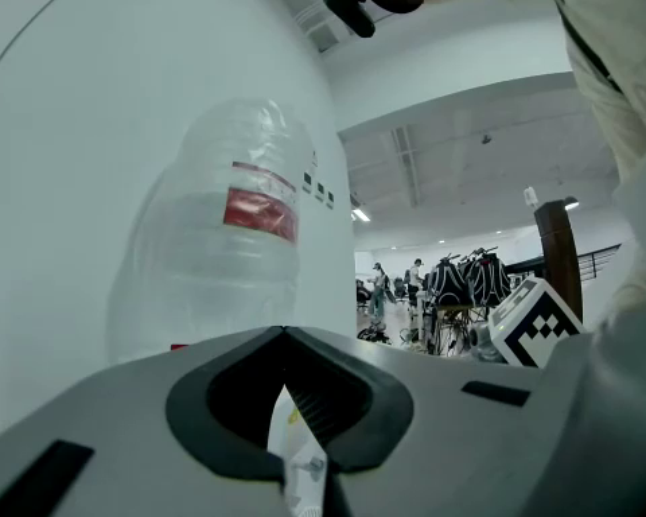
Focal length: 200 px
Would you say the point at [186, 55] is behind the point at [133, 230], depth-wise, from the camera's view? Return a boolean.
true
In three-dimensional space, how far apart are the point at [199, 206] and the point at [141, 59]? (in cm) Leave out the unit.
46.9
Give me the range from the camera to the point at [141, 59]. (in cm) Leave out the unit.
21.6
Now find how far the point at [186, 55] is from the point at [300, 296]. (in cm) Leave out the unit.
92.4
